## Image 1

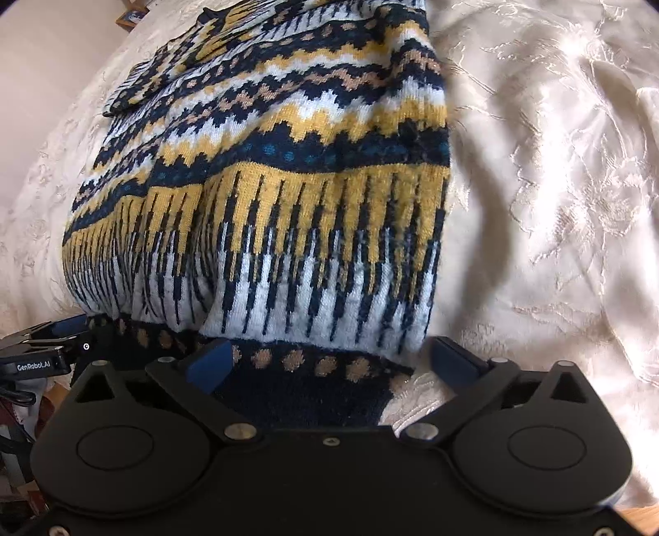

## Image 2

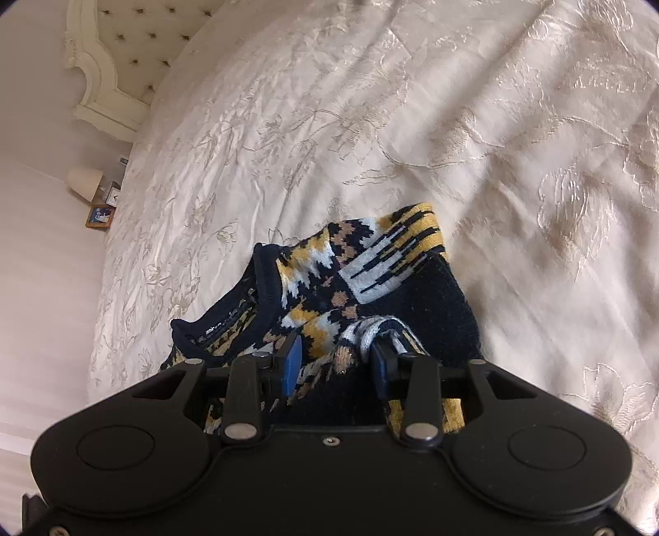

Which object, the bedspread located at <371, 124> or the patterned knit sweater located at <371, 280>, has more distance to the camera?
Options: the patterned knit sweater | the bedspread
the bedspread
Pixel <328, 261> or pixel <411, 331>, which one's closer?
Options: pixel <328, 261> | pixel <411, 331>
pixel <411, 331>
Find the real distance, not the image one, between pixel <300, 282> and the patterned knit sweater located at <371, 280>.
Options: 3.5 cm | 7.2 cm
7.2 cm
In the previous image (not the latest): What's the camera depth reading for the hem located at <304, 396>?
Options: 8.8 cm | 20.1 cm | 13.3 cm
13.3 cm
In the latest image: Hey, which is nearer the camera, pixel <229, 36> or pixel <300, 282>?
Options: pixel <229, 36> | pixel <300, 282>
pixel <300, 282>
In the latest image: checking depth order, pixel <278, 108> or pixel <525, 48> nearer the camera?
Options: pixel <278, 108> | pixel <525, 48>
pixel <525, 48>
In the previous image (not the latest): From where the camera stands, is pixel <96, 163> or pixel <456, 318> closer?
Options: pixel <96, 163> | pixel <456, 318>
pixel <456, 318>
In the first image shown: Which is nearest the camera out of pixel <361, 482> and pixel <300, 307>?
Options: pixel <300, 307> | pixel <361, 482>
pixel <361, 482>
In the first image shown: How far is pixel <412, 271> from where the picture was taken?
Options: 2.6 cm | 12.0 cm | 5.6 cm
12.0 cm
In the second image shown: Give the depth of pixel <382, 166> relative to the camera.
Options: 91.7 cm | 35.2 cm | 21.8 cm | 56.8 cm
21.8 cm
